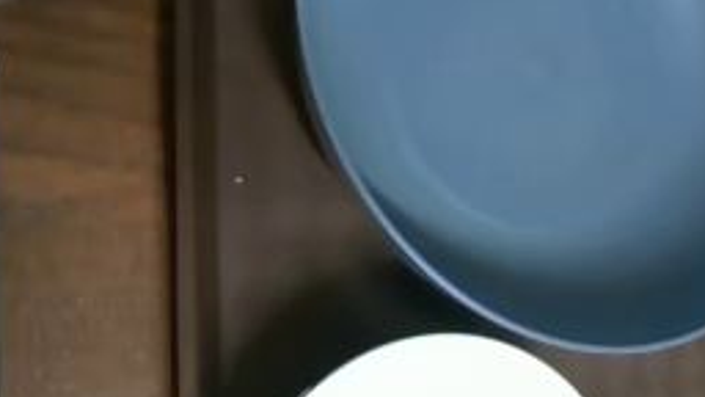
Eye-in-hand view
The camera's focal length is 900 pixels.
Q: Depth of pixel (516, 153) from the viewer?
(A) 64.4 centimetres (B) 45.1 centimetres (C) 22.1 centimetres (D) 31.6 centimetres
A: D
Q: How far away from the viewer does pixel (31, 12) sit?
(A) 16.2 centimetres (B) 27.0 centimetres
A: B
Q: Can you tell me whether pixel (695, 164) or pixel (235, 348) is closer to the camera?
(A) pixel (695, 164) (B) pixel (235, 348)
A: B
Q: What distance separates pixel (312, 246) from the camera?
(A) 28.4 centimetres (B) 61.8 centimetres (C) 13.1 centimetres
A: A
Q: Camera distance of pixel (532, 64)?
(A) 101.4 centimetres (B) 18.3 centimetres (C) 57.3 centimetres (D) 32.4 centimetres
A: D
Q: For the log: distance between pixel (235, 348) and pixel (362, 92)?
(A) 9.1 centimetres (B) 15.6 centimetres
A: A
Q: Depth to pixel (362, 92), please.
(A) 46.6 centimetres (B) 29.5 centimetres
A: B
